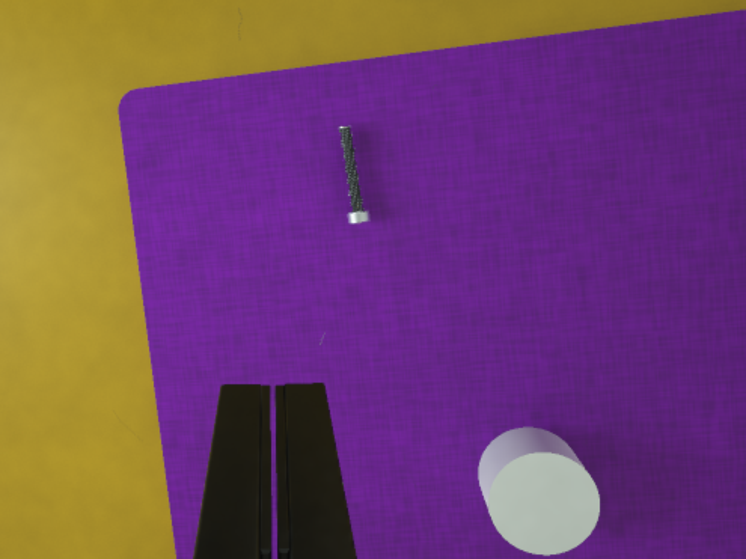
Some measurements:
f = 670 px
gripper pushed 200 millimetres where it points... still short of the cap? No
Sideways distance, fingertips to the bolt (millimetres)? 35 right
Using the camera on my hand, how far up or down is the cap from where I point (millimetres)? 121 down
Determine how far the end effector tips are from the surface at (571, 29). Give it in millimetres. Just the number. 220
